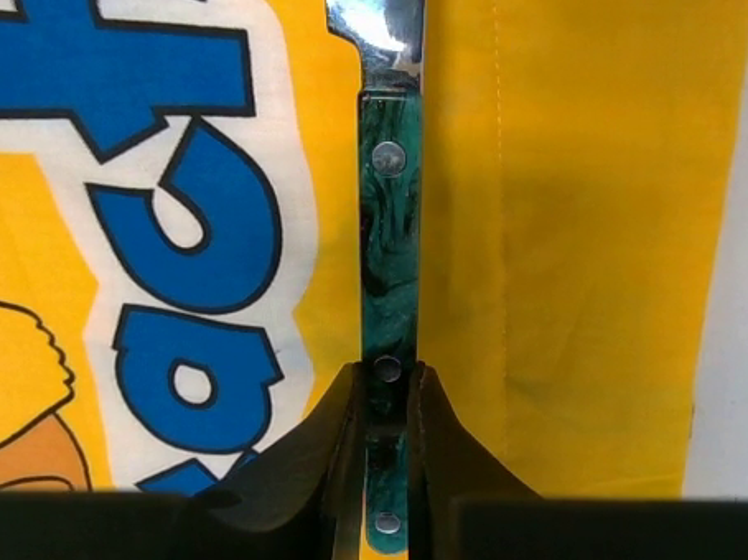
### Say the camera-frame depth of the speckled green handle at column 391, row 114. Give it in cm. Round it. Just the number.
12

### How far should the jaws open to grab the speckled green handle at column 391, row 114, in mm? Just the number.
11

